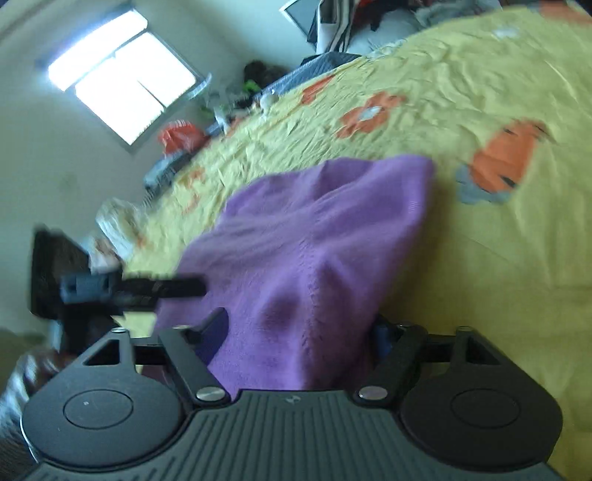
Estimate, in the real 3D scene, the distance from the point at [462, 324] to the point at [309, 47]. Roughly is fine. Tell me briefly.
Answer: About 114 inches.
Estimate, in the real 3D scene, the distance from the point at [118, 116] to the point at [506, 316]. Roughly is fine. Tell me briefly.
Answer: About 110 inches.
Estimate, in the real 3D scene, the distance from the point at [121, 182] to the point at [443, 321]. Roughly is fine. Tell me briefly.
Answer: About 100 inches.
